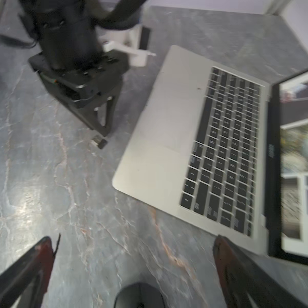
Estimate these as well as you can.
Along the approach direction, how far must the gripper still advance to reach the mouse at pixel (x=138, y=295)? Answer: Roughly 34 mm.
